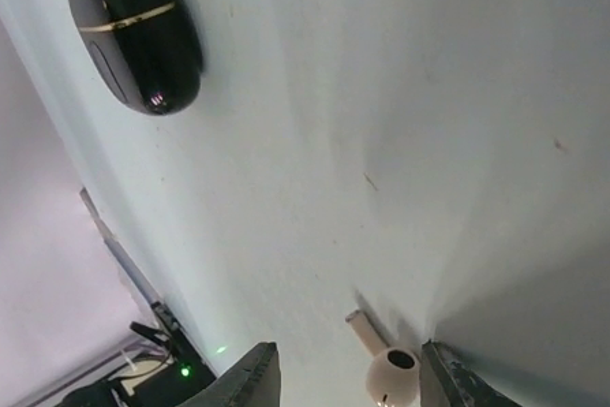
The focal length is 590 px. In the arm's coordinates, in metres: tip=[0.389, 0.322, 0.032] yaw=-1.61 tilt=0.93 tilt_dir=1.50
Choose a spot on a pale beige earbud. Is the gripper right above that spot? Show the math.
Pale beige earbud: at (393, 369)
Spot straight below the gripper: (400, 319)
Gap right in the picture: about 0.006 m
Gap up in the picture: about -0.011 m
Picture right, in the arm's axes = (cos(yaw), sin(yaw)) = (cos(-1.61), sin(-1.61)) = (-0.039, -0.999)
Picture up, in the arm's axes = (-sin(yaw), cos(yaw)) = (0.999, -0.039)
Move = gap right * picture right + gap up * picture up = 0.006 * (-0.039, -0.999) + (-0.011) * (0.999, -0.039) = (-0.011, -0.006) m
New position = tip + move = (0.389, 0.322) + (-0.011, -0.006) = (0.378, 0.316) m
Length of the move = sqrt((-0.011)^2 + (-0.006)^2) = 0.013 m
Lined up (within 0.02 m)? 0.013 < 0.02, so yes
